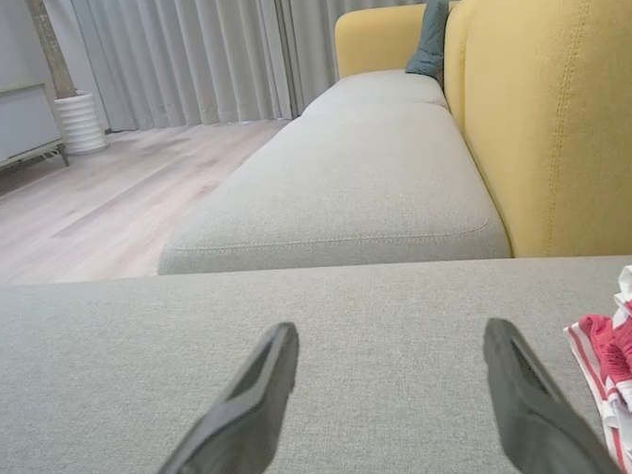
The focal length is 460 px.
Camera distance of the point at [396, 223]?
Approx. 695 millimeters.
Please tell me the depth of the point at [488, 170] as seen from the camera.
Approx. 931 millimeters.
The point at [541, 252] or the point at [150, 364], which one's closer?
The point at [150, 364].
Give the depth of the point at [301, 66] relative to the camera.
Approx. 3797 millimeters.
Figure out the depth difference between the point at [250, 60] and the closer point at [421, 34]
Approx. 1389 millimeters.
